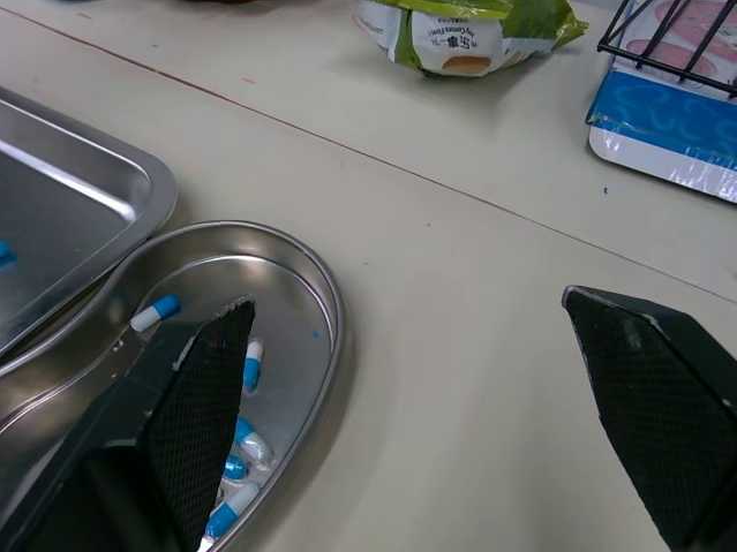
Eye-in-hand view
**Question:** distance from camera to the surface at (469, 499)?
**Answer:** About 16.6 centimetres.

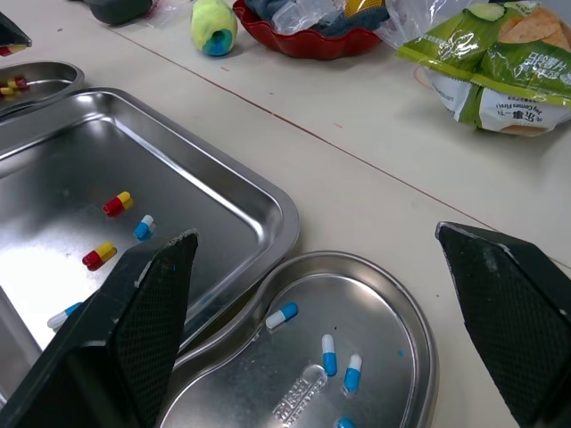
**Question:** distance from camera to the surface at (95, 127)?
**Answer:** About 35.9 centimetres.

